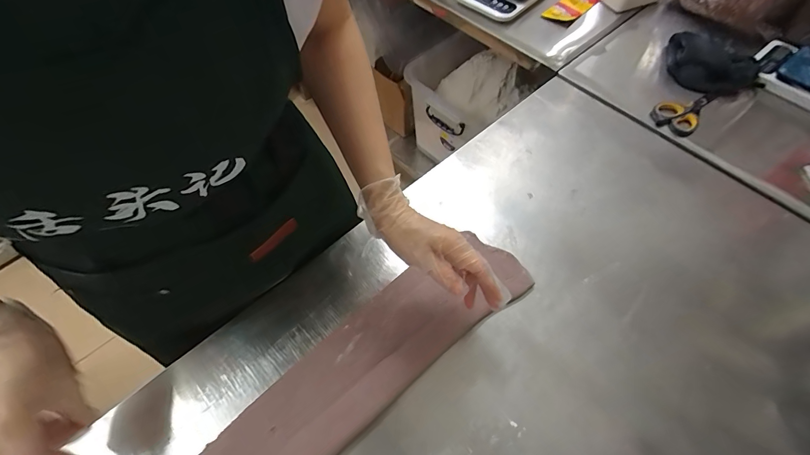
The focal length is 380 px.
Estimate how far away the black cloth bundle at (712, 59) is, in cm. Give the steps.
Opposite edges: (665, 49), (756, 79)
Actual size ≈ 18.4 cm
Apparent size = √((756 - 665)² + (79 - 49)²) = 96 px
Distance from the camera = focal length · actual size / apparent size = 380 · 18.4 / 96 = 72.8 cm
